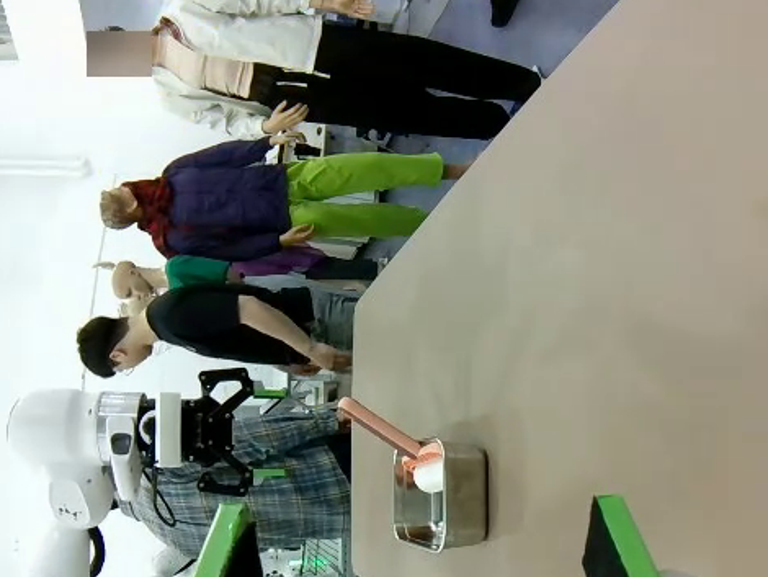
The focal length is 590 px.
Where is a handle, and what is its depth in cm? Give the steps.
Position in the image: (365, 417)
Edges: (341, 401), (417, 452)
Apparent size = sqrt((417 - 341)^2 + (452 - 401)^2) = 92 px
Real size ≈ 10.5 cm
Distance from the camera = focal length * real size / apparent size = 590 * 10.5 / 92 = 67.3 cm
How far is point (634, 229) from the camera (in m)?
0.433
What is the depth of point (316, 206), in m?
2.812
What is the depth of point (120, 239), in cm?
470.4
